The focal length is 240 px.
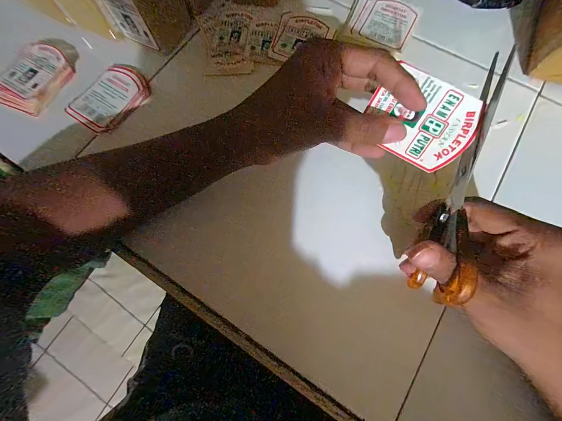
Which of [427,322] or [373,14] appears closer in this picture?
[427,322]

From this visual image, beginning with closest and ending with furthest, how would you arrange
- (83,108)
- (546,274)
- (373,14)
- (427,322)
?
(546,274)
(427,322)
(83,108)
(373,14)

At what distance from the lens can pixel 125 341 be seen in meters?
0.96

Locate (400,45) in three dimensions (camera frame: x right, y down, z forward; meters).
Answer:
(0.142, -0.196, 0.288)

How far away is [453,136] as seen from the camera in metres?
0.17

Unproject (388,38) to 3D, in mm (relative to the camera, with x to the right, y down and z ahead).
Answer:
(129, -205, 289)

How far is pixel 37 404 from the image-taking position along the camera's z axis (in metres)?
0.81

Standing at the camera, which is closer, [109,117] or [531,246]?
[531,246]

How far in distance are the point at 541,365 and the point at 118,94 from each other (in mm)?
435

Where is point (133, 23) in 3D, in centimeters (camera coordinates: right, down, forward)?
(-16.3, -20.6, 26.7)

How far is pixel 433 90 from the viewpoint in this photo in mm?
166

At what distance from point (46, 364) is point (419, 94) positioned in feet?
4.12

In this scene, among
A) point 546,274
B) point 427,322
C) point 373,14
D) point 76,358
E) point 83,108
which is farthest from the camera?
point 76,358

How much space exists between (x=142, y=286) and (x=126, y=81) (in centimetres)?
91.7

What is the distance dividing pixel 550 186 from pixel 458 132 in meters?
0.41

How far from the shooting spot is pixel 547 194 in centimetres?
41.3

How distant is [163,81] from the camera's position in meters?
0.29

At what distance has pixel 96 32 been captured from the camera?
0.33m

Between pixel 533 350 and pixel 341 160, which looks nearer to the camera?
pixel 533 350

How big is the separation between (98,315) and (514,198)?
1.27 m

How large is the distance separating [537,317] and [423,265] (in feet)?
0.24

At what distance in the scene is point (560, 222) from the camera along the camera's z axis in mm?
395

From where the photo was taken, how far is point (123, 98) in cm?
27.3
